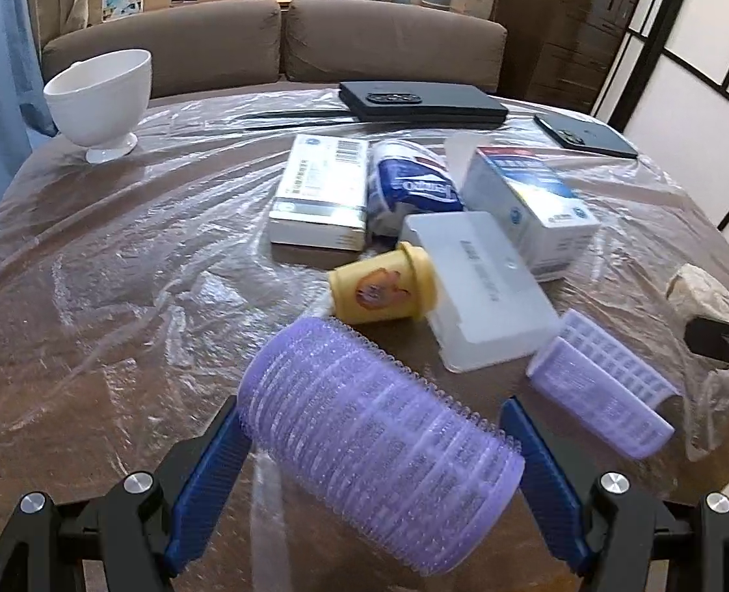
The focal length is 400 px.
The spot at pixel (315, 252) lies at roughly twenty-one centimetres from the camera.
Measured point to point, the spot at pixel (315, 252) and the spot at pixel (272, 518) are thirteen centimetres apart.
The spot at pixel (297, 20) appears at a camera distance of one hundred twenty-four centimetres.
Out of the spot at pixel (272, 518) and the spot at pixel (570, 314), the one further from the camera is the spot at pixel (570, 314).
